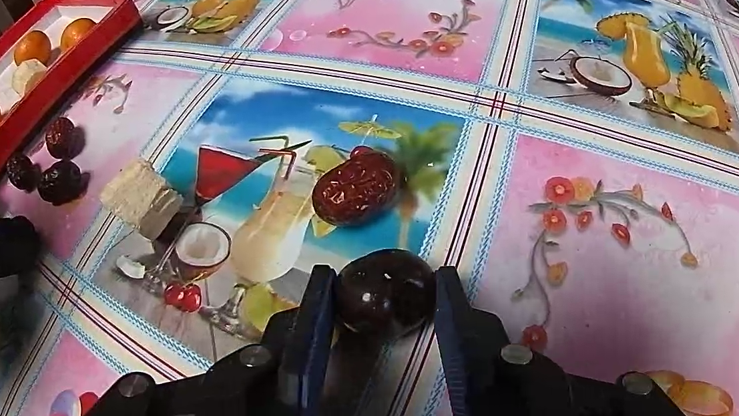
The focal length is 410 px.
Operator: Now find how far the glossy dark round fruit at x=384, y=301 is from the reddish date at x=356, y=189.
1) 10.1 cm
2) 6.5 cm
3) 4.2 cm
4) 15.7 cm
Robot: 3
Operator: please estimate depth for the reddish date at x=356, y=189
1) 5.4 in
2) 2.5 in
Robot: 1
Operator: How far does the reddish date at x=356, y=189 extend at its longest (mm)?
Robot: 32 mm
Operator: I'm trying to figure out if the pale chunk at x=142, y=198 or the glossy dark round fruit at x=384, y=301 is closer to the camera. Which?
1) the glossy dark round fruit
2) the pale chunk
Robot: 1
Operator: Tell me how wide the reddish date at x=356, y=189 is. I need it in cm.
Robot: 2.3 cm
